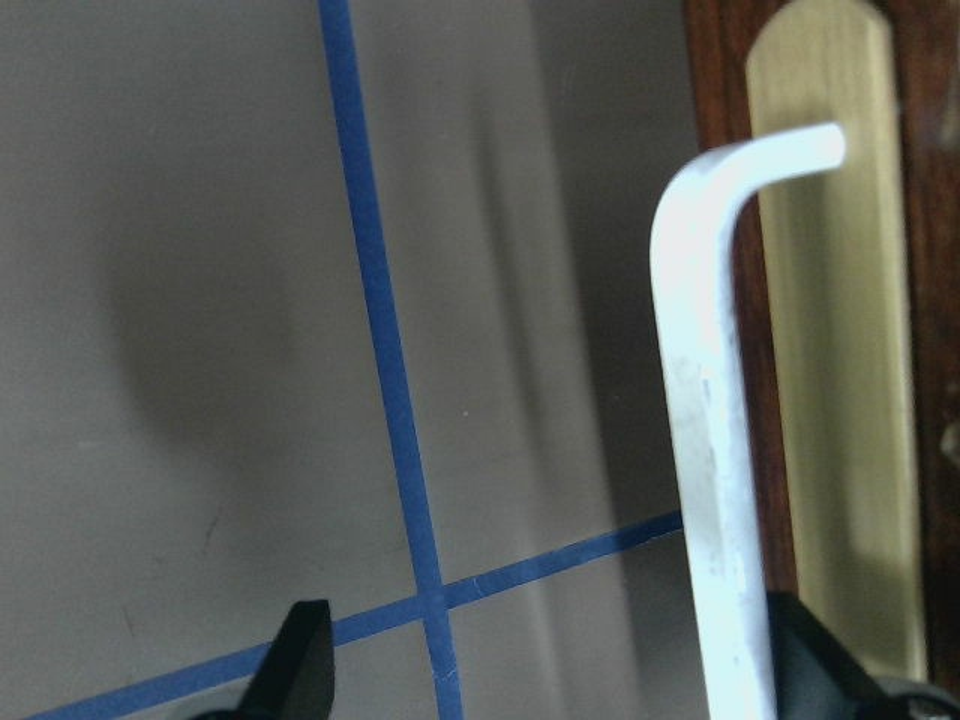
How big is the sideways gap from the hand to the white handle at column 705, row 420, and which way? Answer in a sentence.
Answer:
The lateral shift required before the jaws line up with the white handle at column 705, row 420 is 0.028 metres right.
